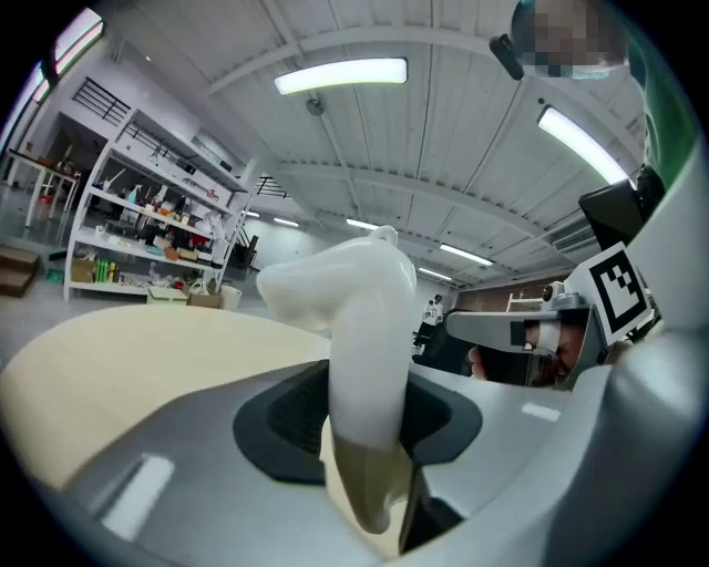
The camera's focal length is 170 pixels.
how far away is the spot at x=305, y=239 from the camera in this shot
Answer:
530 centimetres
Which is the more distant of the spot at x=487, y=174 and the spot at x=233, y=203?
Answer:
the spot at x=233, y=203
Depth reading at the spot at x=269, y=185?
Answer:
527 centimetres
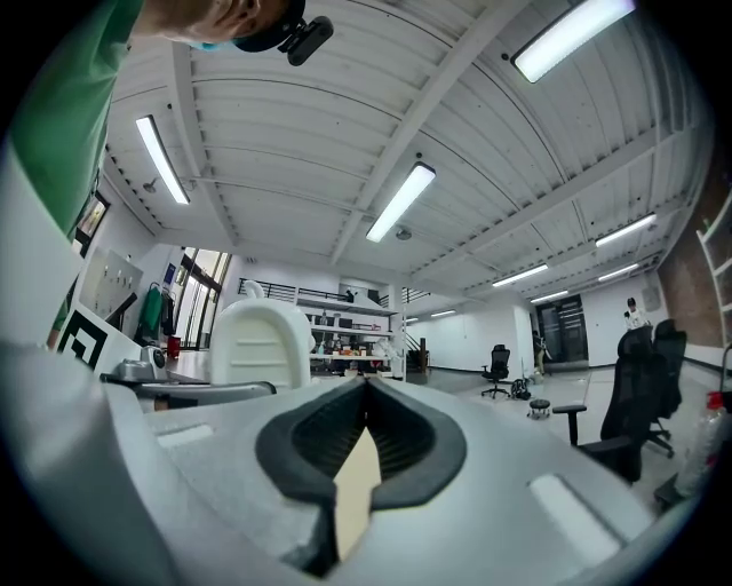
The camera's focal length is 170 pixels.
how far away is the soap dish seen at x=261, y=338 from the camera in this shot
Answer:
12 centimetres
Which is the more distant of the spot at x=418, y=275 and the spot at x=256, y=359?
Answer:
the spot at x=418, y=275
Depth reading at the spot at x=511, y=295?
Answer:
403 centimetres
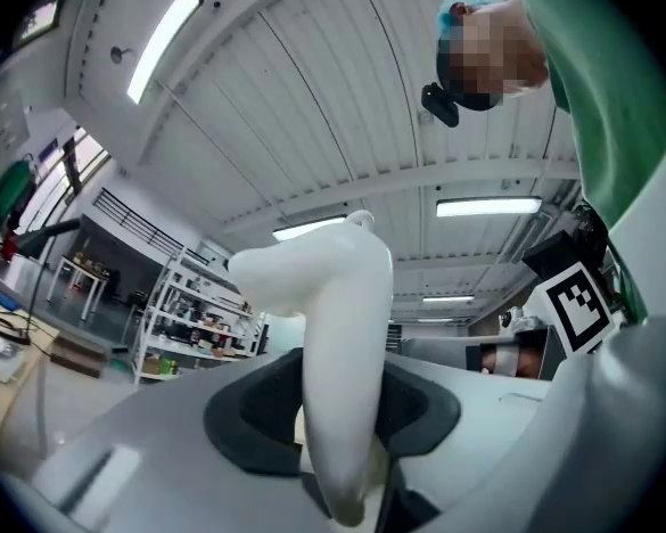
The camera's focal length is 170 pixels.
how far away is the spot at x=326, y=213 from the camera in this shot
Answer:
239 centimetres
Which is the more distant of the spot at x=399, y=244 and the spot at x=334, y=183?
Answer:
the spot at x=399, y=244
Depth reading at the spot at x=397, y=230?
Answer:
248 centimetres
